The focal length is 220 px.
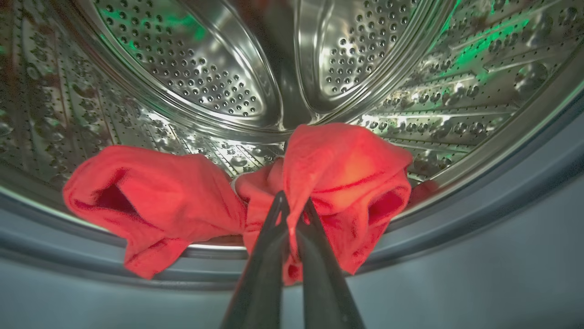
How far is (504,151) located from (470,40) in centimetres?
17.1

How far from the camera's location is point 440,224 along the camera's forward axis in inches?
4.91

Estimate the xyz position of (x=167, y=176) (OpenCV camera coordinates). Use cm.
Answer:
(-7.1, 0.9, 12.9)

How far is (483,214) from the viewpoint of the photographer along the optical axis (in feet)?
0.354

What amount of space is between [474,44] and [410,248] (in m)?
0.214

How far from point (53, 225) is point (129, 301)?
7.0 cm

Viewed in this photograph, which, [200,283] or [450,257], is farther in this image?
[200,283]

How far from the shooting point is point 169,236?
0.142m

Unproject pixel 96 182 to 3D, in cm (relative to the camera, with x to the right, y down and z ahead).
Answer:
(-10.6, 1.2, 11.9)

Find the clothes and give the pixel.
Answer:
[351, 169]

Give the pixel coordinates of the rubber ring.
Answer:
[478,205]

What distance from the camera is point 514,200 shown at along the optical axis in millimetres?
99

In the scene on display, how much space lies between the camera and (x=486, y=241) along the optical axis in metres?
0.104

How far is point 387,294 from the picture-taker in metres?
0.130

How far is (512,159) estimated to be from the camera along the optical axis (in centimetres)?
10.4

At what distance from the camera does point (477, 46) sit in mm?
207
